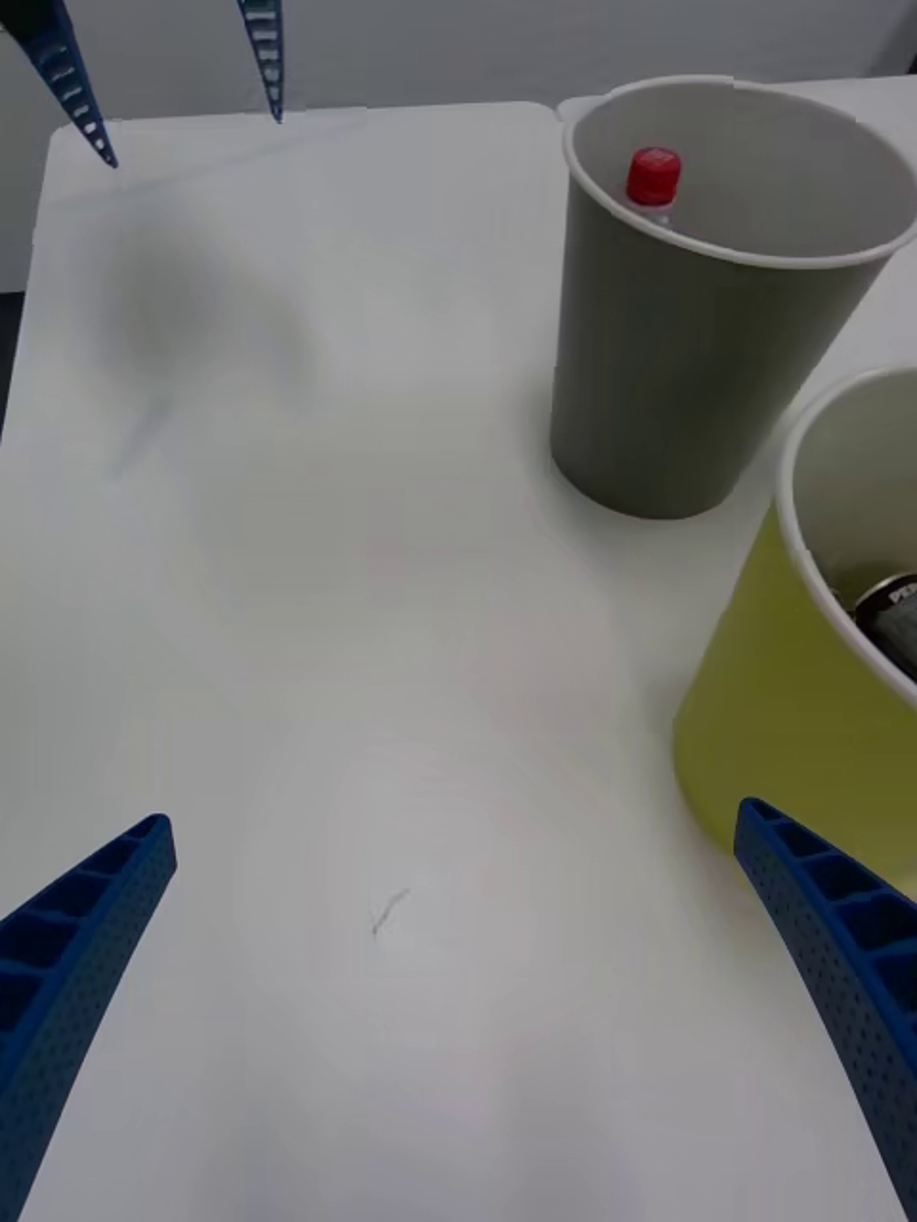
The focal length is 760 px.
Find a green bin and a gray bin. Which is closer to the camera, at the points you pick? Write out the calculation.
Green bin: pixel (767, 705), depth ≈ 32.1 cm
Gray bin: pixel (669, 384), depth ≈ 45.3 cm
Depths: 32.1 < 45.3
Answer: green bin
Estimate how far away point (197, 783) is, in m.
0.426
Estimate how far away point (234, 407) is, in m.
0.596
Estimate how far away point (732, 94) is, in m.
0.479
